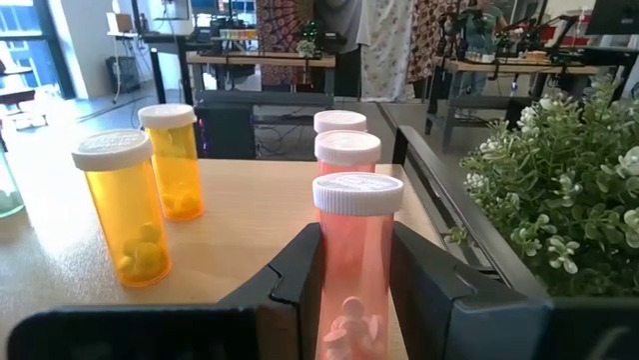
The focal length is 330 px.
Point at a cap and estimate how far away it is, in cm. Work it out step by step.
Location: (346, 148)
Opposite edges: (315, 148), (380, 148)
Size in pixels = 380 - 315 = 65 px
Real size ≈ 2.4 cm
Distance = focal length × real size / size in pixels = 330 × 2.4 / 65 = 12.2 cm
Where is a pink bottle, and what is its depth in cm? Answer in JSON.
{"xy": [355, 196], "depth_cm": 8.4}
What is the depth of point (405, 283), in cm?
8.3
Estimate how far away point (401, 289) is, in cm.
8.7
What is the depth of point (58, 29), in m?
4.125
